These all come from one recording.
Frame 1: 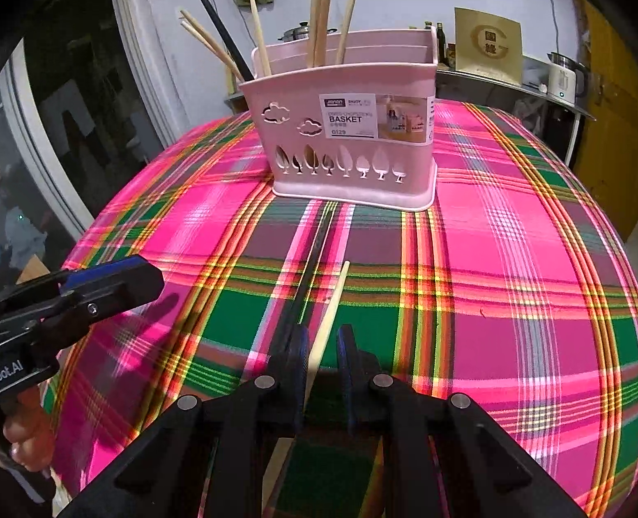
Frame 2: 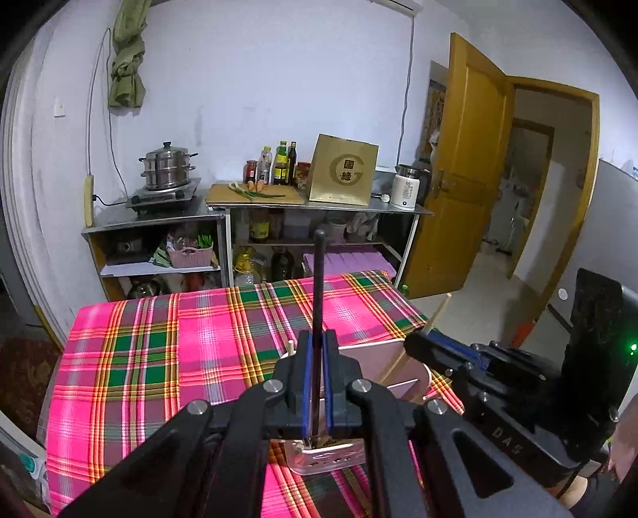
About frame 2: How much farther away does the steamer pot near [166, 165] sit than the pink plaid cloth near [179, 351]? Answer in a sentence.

Relative to the pink plaid cloth near [179, 351], the steamer pot near [166, 165] is further back by 0.530 meters.

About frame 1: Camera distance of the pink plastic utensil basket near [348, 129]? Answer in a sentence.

Along the camera's viewing axis, the pink plastic utensil basket near [348, 129] is 0.156 meters out.

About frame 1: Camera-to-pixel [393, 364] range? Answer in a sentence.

From the lens, pixel [393, 364] is about 0.110 meters away.

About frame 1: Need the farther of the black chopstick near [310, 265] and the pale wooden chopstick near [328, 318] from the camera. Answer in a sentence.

Seen from the camera, of the black chopstick near [310, 265] and the pale wooden chopstick near [328, 318] the further one is the black chopstick.

